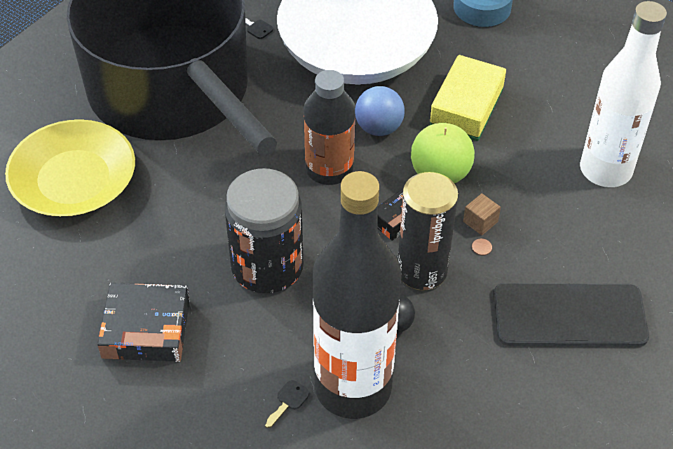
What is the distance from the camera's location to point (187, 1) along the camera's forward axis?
142.1 centimetres

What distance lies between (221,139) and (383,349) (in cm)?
40.9

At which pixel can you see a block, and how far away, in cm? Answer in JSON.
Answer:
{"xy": [481, 214], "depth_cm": 123.9}

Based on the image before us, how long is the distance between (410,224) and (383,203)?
125 millimetres

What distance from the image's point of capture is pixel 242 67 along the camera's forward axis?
1.346m

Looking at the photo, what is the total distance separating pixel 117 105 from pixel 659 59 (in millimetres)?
658

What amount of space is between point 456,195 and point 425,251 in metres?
0.070

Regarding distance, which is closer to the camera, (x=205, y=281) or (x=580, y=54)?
(x=205, y=281)

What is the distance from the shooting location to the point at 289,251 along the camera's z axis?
3.804 ft

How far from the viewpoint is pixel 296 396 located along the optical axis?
1.127 meters

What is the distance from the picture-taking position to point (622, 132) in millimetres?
1230

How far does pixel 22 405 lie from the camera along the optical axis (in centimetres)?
112.3

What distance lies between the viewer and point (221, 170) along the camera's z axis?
131.2 centimetres

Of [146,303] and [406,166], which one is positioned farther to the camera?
[406,166]

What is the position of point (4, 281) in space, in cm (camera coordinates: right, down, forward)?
(-34.7, 6.0, 121.4)

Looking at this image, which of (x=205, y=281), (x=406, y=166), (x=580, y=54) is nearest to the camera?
(x=205, y=281)

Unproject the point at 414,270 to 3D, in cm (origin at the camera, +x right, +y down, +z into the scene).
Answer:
(8.0, 4.7, 118.2)

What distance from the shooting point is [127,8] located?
1415mm

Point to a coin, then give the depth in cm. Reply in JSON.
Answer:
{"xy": [481, 247], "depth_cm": 124.3}
